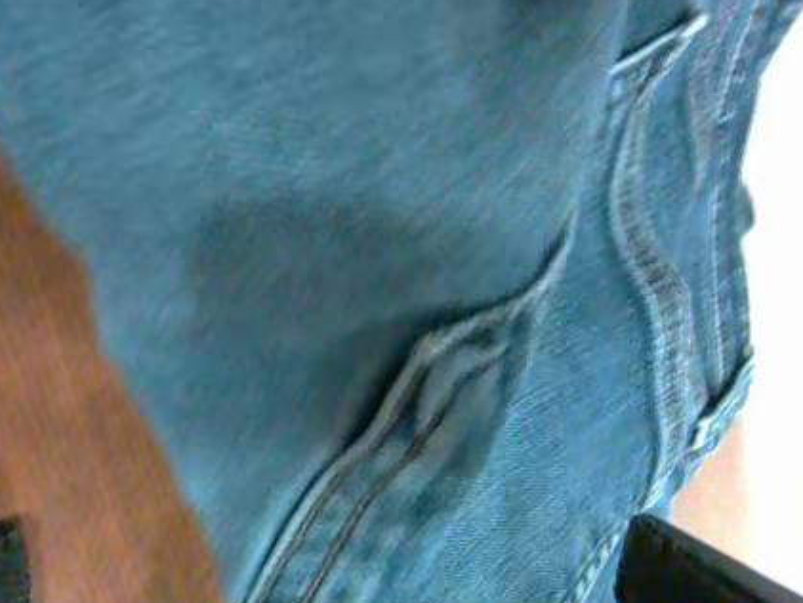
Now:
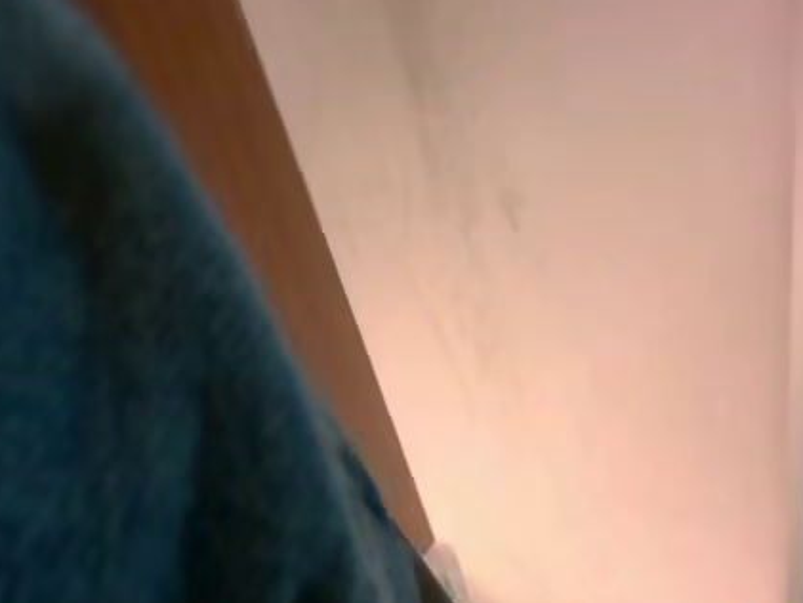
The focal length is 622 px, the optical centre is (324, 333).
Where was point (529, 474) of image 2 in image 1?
out of view
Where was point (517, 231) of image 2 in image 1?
out of view
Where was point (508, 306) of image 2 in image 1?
out of view
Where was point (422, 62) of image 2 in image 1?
out of view
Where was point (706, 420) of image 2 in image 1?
out of view
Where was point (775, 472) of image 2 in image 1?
out of view
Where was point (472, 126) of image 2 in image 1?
out of view
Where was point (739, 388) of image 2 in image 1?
out of view
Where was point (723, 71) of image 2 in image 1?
out of view
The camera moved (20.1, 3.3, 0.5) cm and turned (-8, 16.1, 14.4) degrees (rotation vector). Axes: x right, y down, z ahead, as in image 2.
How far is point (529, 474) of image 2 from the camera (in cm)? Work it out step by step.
Same point in image 1: out of view, so can't triangulate
Depth by eye ≈ 66.5 cm
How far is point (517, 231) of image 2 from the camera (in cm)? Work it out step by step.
Same point in image 1: out of view, so can't triangulate
Depth by eye ≈ 51.6 cm
